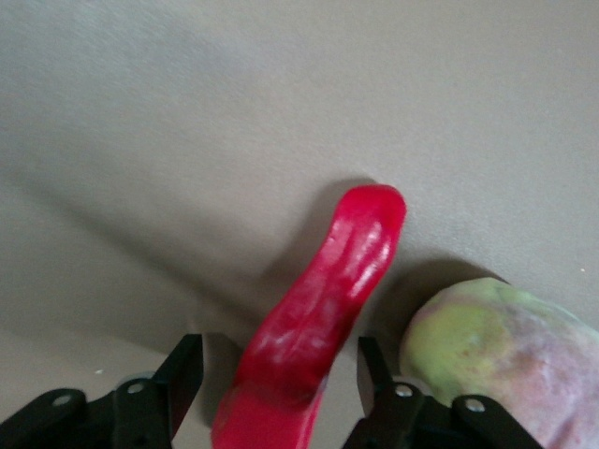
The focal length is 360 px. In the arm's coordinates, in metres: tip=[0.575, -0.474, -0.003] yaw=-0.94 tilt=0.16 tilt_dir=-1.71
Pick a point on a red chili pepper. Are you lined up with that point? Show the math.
Red chili pepper: pixel (269, 407)
Where the gripper would land: (279, 365)
Error right in the image ≈ -0.006 m
Error up in the image ≈ 0.007 m, after correcting for the viewing angle (in raw pixels, the point is below the landing spot)
Image right, in the arm's axes = (cos(yaw), sin(yaw)) = (cos(-0.94), sin(-0.94)) = (0.590, -0.808)
Image up, in the arm's axes = (-sin(yaw), cos(yaw)) = (0.808, 0.590)
Move = error right × image right + error up × image up = -0.006 × (0.590, -0.808) + 0.007 × (0.808, 0.590) = (0.002, 0.009) m
New position = tip + move = (0.575, -0.474) + (0.002, 0.009) = (0.577, -0.465) m
Length of the move = √(0.002² + 0.009²) = 0.009 m
Lined up (within 0.02 m)? 0.009 < 0.02, so yes
